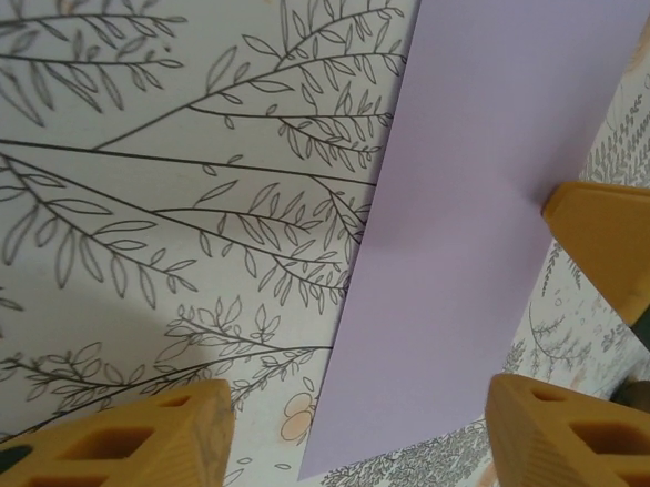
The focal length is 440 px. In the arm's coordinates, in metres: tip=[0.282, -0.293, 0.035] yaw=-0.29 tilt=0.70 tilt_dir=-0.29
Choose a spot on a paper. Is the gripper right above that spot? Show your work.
Paper: at (521, 51)
Where the gripper would land: (295, 342)
Error right in the image ≈ 0.083 m
Error up in the image ≈ 0.064 m
Image right, in the arm's axes = (cos(yaw), sin(yaw)) = (cos(-0.29), sin(-0.29)) = (0.958, -0.286)
Image up, in the arm's axes = (-sin(yaw), cos(yaw)) = (0.286, 0.958)
Move = error right × image right + error up × image up = 0.083 × (0.958, -0.286) + 0.064 × (0.286, 0.958) = (0.098, 0.038) m
Target = tip + move = (0.282, -0.293) + (0.098, 0.038) = (0.380, -0.255) m
Distance to move = √(0.098² + 0.038²) = 0.105 m
Lined up (within 0.02 m)? 0.105 ≥ 0.02, so no
